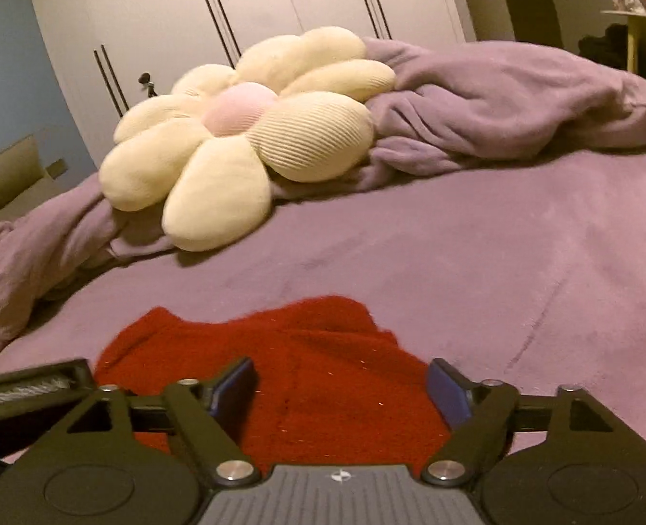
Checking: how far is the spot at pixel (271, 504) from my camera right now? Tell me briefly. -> Its depth is about 4.7cm.
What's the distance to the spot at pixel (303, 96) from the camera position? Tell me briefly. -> It's 47.6cm away.
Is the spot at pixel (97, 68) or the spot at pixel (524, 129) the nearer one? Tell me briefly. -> The spot at pixel (524, 129) is the nearer one.
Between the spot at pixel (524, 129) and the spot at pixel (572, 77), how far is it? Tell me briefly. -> About 10.5cm, straight-line.
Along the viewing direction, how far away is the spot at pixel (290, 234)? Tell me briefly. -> I'd estimate 42.0cm.
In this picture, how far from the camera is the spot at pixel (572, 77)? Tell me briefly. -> Close to 30.3cm.
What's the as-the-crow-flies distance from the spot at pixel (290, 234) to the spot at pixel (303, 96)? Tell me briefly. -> Estimated: 21.2cm.
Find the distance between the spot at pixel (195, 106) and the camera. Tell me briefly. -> About 60.0cm.
